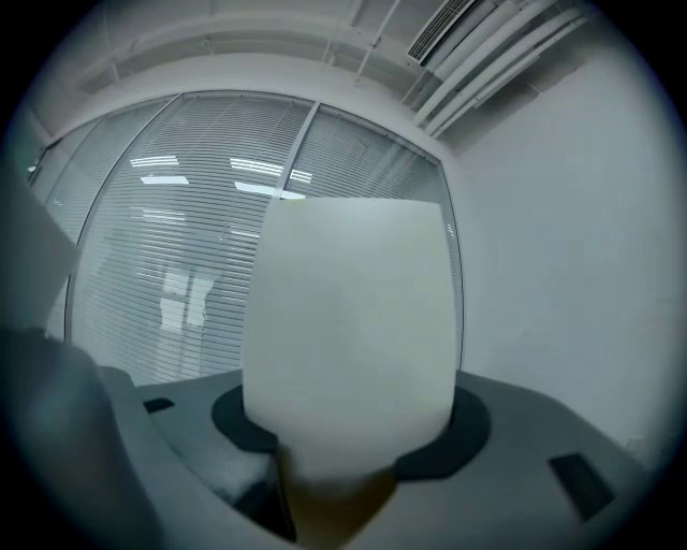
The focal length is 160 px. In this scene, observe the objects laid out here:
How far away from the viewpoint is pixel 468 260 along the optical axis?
2.906 feet

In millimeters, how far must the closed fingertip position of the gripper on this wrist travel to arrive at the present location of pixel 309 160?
872

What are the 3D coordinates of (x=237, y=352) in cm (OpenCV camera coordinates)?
(-36.0, 26.1, 45.9)

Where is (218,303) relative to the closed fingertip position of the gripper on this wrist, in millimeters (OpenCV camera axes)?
(-421, 42, 359)

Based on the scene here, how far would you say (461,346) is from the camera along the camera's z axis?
2.564ft

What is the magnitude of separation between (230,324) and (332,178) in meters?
0.750

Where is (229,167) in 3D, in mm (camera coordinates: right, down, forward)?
(-516, -482, 554)

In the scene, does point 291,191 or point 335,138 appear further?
point 335,138

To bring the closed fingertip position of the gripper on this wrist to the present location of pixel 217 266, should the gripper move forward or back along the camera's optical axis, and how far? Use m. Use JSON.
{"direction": "forward", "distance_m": 0.378}

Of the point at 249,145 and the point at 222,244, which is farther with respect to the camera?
the point at 249,145

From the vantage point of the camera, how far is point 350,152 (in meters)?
0.799

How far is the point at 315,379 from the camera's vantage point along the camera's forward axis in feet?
0.165

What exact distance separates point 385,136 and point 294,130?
0.666 metres

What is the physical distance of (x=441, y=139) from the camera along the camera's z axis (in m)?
1.233

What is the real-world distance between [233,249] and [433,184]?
4.179 ft

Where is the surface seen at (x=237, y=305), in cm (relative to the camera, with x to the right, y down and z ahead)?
(-36.3, 10.3, 48.8)

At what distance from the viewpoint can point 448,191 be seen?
1.027 metres

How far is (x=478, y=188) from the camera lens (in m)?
0.937

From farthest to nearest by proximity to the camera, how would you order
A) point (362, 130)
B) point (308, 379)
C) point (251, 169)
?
point (362, 130)
point (251, 169)
point (308, 379)

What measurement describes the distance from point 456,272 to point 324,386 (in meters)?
1.074

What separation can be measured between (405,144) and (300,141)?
828mm

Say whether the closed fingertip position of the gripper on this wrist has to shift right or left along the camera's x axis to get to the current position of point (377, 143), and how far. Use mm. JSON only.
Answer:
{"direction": "right", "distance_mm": 221}

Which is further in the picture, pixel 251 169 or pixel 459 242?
pixel 459 242

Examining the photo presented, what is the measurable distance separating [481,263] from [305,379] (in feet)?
3.795

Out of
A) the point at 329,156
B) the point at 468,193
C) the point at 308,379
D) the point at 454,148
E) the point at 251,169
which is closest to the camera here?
the point at 308,379

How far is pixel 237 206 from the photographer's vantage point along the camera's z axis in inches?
21.34

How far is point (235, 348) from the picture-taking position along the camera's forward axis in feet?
1.507
